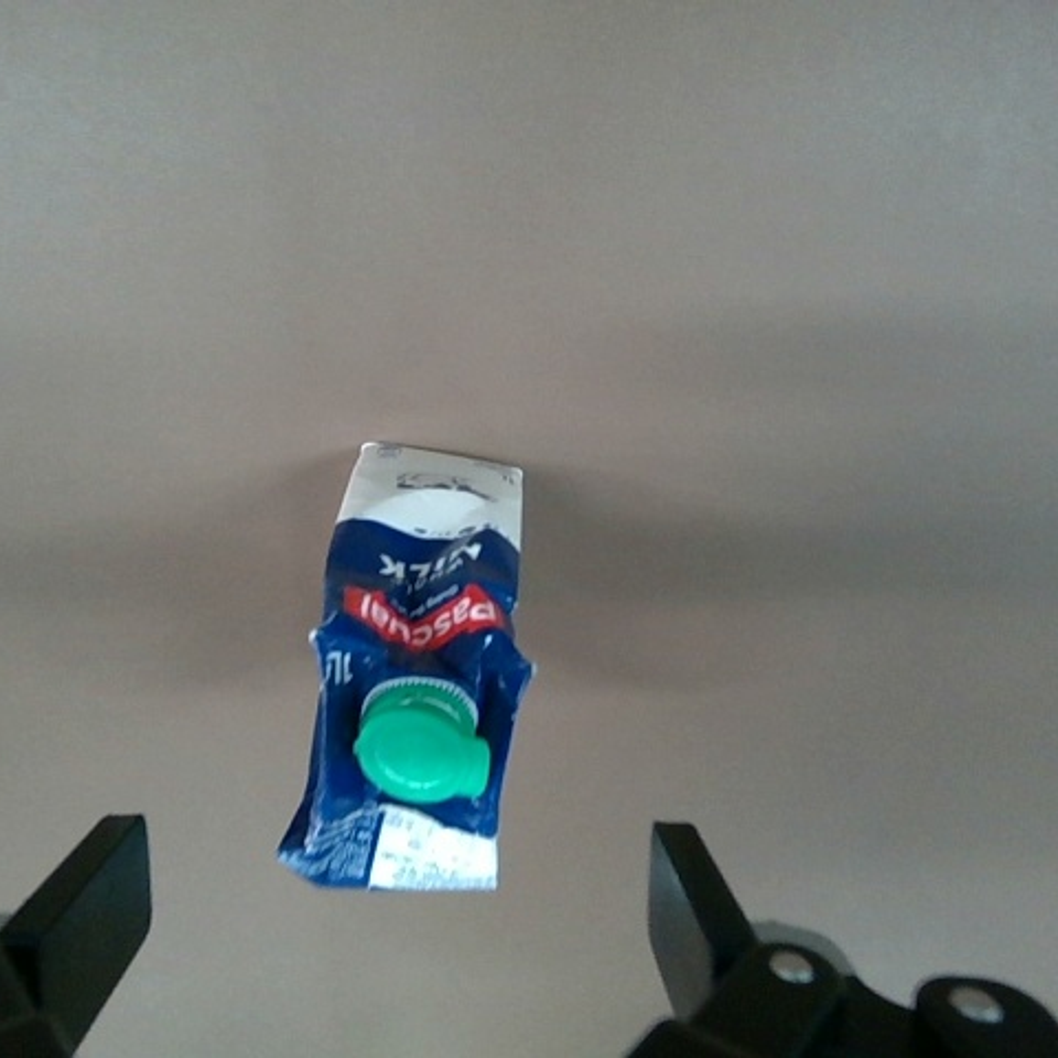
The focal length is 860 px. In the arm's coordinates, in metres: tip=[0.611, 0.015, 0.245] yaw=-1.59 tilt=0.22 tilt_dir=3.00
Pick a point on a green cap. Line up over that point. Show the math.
Green cap: pixel (422, 750)
Going straight down, the gripper lands at: (424, 693)
Gap right in the picture ~ -0.001 m
Gap up in the picture ~ -0.013 m
Picture right, in the arm's axes = (cos(yaw), sin(yaw)) = (cos(-1.59), sin(-1.59)) = (-0.019, -1.000)
Picture up, in the arm's axes = (-sin(yaw), cos(yaw)) = (1.000, -0.019)
Move = gap right * picture right + gap up * picture up = -0.001 * (-0.019, -1.000) + (-0.013) * (1.000, -0.019) = (-0.013, 0.001) m
Goal = tip + move = (0.611, 0.015) + (-0.013, 0.001) = (0.598, 0.016) m
Length of the move = sqrt((-0.013)**2 + 0.001**2) = 0.013 m
Already lined up (within 0.02 m)? 0.013 < 0.02, so yes
